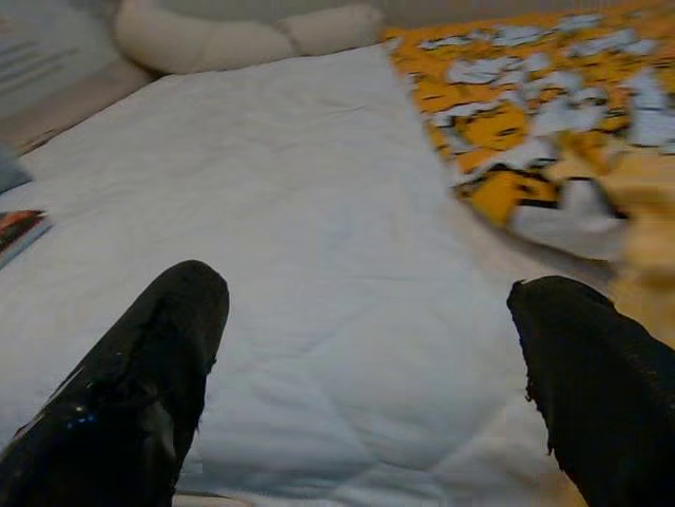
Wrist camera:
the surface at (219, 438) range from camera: 12.3 in
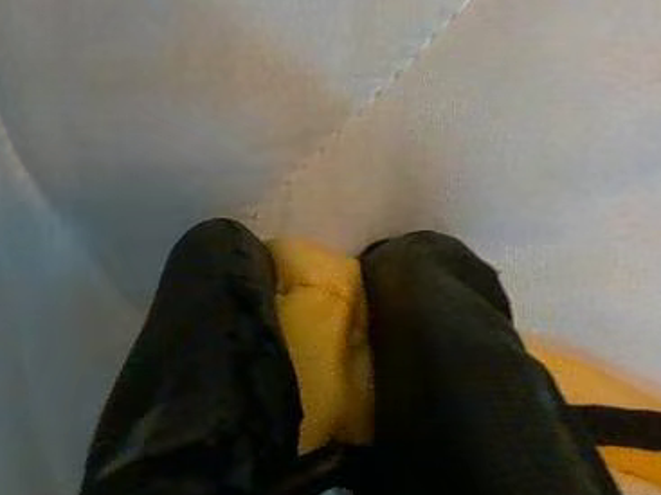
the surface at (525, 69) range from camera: 3.7 in
